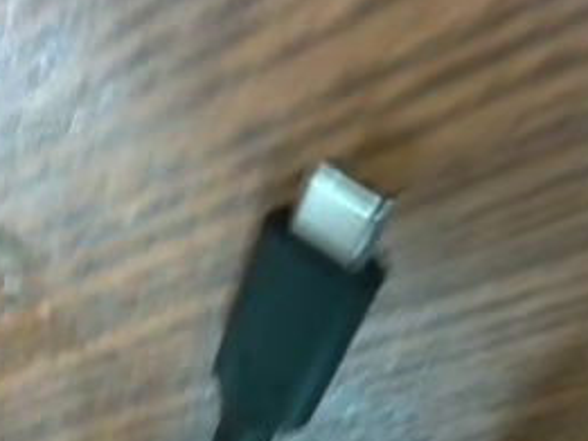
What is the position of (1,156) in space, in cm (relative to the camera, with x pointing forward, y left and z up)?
(7.4, 2.9, 0.6)

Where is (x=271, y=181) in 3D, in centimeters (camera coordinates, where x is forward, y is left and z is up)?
(7.1, 0.2, 0.4)

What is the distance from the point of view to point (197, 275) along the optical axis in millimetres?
78

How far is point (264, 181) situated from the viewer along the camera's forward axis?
7.1 cm

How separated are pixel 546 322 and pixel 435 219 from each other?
0.017 m

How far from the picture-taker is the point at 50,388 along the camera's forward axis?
8.9 centimetres

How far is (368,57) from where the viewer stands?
6.4 cm

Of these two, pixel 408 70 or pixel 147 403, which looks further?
pixel 147 403

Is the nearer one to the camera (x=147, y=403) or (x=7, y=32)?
(x=7, y=32)

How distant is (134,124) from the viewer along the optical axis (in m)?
0.070

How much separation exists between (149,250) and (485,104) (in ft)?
0.120

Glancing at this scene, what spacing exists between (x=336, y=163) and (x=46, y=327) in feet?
0.131

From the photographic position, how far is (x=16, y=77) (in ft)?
0.227

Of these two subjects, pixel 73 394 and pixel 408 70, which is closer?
pixel 408 70

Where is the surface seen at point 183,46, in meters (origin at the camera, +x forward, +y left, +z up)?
(0.066, 0.010, 0.015)

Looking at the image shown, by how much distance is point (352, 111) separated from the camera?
0.219ft

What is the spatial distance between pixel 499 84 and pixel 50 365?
0.060m

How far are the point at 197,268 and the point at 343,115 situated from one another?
0.91 inches

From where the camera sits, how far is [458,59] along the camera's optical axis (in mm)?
63

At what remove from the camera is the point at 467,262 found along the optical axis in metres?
0.072

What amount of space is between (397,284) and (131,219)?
1.10 inches
